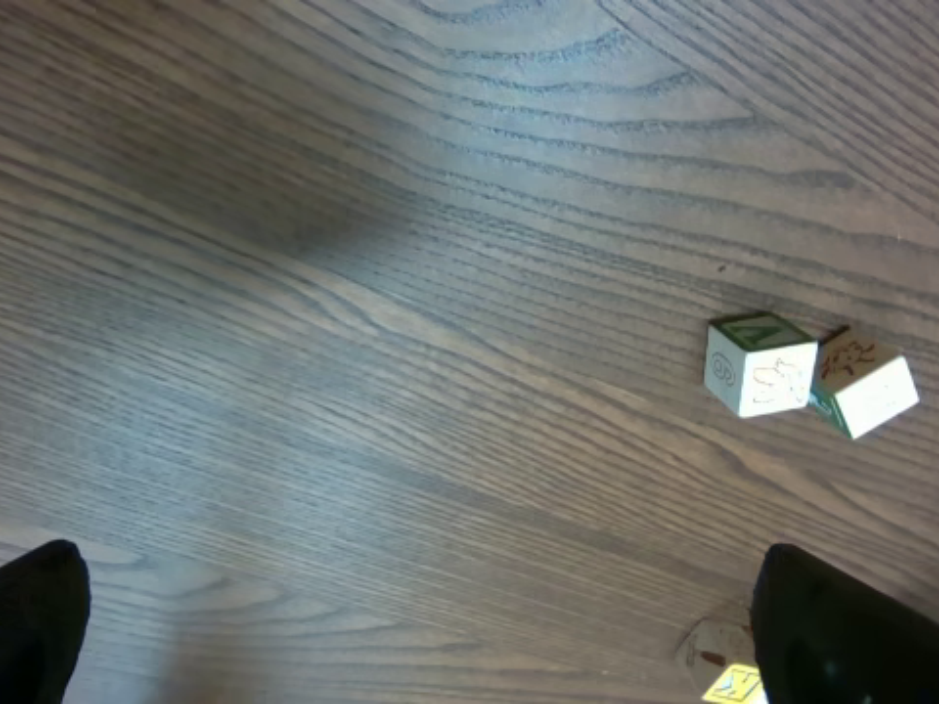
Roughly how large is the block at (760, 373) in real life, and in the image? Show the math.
Real size ≈ 4.3 cm
Opposite edges: (760, 313), (760, 413)
Apparent size = 413 - 313 = 100 px
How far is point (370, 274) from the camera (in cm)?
24.4
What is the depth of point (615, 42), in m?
0.217
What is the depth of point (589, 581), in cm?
33.3
